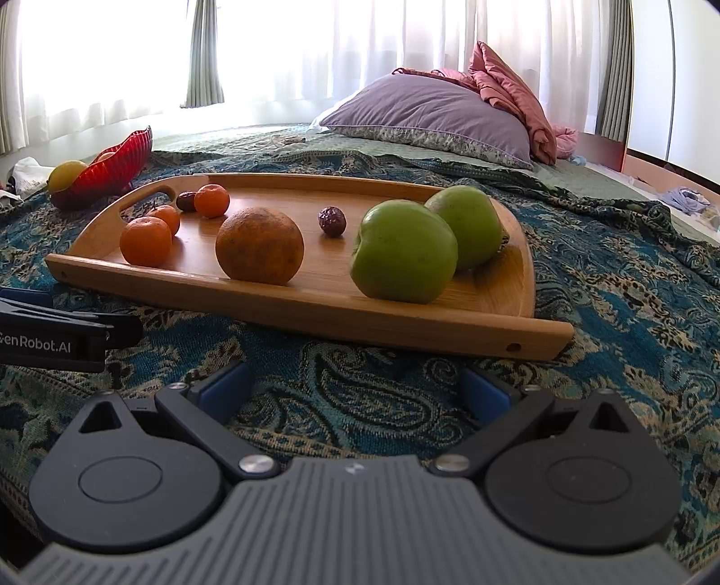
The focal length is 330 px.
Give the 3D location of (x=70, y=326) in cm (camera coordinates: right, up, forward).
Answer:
(-12.4, -1.7, 10.6)

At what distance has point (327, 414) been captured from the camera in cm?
13.1

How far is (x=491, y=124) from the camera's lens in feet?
2.662

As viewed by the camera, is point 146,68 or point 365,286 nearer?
point 365,286

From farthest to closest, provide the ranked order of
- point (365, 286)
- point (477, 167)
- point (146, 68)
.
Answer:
point (146, 68) > point (477, 167) > point (365, 286)

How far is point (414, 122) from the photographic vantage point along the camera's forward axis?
88.9 cm

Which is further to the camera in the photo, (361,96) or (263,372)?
(361,96)

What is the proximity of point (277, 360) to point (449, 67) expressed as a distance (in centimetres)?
168.3

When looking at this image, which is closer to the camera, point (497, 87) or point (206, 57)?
point (497, 87)

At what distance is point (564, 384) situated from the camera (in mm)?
136

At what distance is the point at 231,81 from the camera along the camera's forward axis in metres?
1.508

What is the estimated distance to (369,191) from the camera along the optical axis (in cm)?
37.3

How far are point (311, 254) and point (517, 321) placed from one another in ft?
0.490

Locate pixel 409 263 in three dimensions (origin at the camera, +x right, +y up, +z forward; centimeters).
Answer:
(2.5, 1.1, 15.7)

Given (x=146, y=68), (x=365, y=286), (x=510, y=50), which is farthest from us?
(x=510, y=50)

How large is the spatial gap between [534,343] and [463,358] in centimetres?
3.8

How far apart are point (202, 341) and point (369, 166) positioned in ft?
1.526

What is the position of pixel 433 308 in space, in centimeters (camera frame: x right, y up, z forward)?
(3.7, -1.0, 15.7)

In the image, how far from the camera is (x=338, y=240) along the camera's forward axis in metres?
0.264

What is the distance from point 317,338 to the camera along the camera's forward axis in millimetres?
172

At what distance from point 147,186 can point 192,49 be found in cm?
158.7

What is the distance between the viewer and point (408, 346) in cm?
16.2
